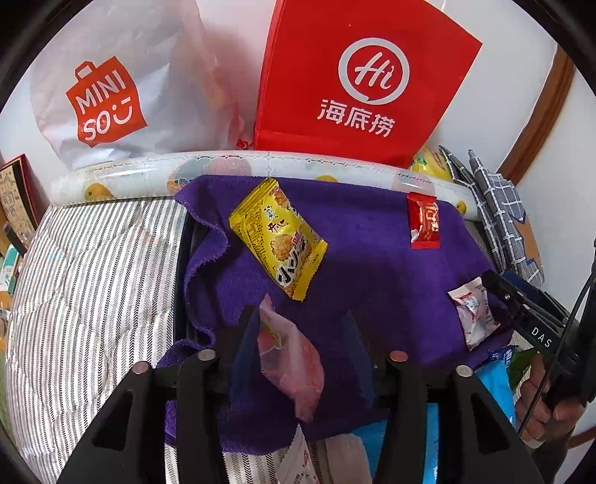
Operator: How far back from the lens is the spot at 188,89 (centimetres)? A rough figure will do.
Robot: 15 centimetres
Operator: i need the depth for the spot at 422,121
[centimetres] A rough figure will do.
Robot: 23 centimetres
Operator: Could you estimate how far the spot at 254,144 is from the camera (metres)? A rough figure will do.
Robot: 0.25 metres
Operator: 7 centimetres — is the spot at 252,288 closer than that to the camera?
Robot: nope
